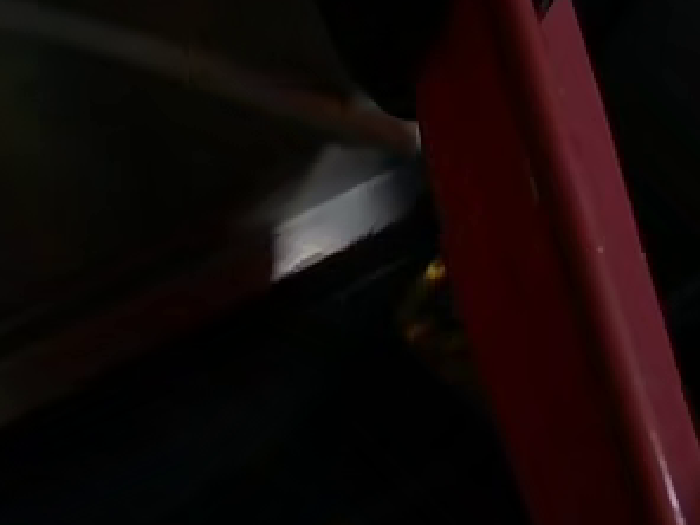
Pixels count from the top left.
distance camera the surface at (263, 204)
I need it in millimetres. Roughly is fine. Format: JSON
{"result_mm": 390}

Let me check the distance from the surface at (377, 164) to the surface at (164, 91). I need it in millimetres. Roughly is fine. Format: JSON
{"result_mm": 93}

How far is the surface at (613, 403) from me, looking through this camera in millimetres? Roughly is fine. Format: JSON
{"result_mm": 73}

